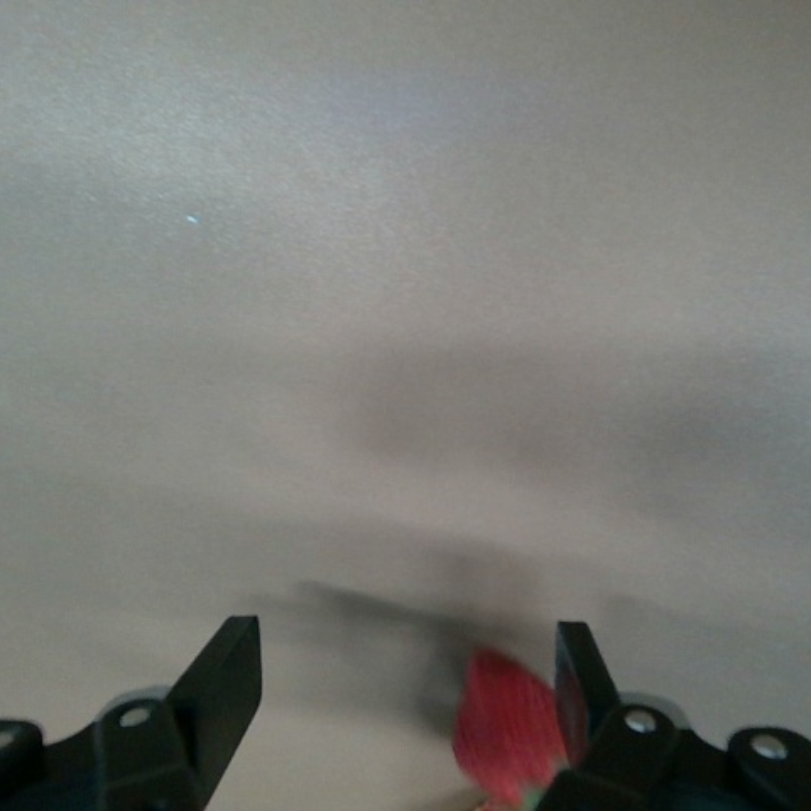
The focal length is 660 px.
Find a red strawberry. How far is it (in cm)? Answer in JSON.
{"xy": [509, 744], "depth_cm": 16.9}
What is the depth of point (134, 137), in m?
0.158
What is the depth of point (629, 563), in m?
0.176
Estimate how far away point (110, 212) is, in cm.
16.2
